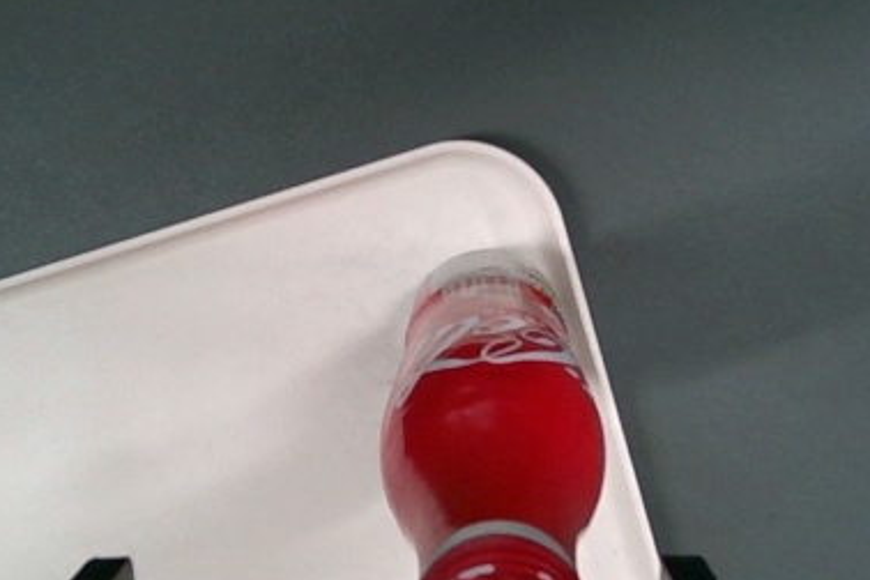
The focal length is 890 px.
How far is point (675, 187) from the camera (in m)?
0.298
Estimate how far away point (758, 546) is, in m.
0.325
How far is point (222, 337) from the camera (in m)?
0.310
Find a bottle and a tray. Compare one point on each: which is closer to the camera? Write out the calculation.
Bottle: pixel (491, 429), depth ≈ 18.2 cm
Tray: pixel (164, 397), depth ≈ 31.5 cm
Depths: 18.2 < 31.5
Closer: bottle
